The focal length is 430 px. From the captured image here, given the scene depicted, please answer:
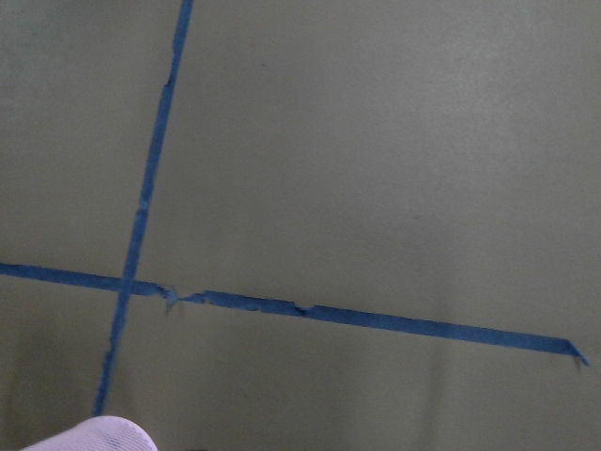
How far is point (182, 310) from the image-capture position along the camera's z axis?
31.5 cm

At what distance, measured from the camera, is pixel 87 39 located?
37.2cm

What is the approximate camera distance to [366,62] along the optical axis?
1.123ft

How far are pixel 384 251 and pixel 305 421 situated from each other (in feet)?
0.420

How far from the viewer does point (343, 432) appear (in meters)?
0.288

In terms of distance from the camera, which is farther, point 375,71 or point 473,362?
point 375,71

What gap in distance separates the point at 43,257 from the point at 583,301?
1.284ft

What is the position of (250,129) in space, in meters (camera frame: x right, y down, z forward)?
(-0.040, -0.074, 0.340)

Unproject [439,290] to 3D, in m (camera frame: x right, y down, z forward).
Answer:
(0.095, 0.046, 0.302)

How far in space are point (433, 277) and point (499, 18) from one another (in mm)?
211

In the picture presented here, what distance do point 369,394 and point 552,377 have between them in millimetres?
120

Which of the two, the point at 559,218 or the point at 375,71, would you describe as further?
the point at 375,71

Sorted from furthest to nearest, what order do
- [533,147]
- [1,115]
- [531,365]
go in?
[1,115]
[533,147]
[531,365]

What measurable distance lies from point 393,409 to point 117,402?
192mm

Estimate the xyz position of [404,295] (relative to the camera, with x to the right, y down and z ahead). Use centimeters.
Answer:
(7.2, 5.0, 30.3)

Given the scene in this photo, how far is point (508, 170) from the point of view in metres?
0.314

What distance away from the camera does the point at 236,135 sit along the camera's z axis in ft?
1.115

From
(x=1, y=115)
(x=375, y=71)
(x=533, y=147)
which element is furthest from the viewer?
(x=1, y=115)

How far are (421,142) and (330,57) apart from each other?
0.100 m

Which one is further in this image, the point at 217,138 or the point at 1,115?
the point at 1,115

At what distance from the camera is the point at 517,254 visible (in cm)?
30.2

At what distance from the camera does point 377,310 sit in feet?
0.993

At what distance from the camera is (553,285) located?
0.295m
